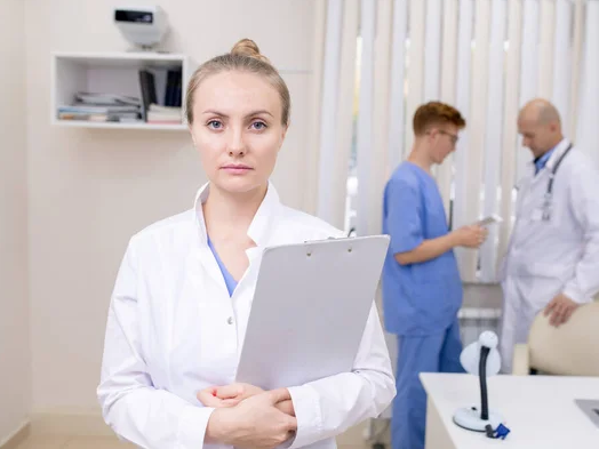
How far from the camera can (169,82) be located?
310cm

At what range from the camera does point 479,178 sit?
3308mm

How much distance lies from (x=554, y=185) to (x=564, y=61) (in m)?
0.78

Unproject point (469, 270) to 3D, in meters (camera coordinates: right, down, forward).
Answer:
(0.89, 0.24, 3.36)

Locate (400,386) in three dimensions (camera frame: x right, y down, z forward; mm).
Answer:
(477, 766, 3032)

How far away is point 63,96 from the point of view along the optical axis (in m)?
3.03

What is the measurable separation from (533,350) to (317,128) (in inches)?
57.9

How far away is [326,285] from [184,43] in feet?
8.33

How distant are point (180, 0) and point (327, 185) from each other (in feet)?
3.94

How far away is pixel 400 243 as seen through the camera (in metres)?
2.89

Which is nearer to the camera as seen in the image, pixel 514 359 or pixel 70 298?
pixel 514 359

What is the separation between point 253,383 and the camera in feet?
3.63

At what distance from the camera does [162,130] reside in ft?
11.0

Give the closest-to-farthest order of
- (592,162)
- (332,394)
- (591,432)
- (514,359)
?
(332,394), (591,432), (514,359), (592,162)

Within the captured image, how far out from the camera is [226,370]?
45.0 inches

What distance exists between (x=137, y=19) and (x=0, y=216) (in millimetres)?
1125

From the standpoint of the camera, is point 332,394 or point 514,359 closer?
point 332,394

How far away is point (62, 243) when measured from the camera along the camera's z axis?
3384 mm

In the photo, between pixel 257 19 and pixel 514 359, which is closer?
pixel 514 359

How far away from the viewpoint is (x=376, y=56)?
3.27 m

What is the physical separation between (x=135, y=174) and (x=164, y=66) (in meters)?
0.57

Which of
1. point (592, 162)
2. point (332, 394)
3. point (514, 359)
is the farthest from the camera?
point (592, 162)

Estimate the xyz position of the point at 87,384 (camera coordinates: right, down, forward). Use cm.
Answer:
(-113, 85, 345)
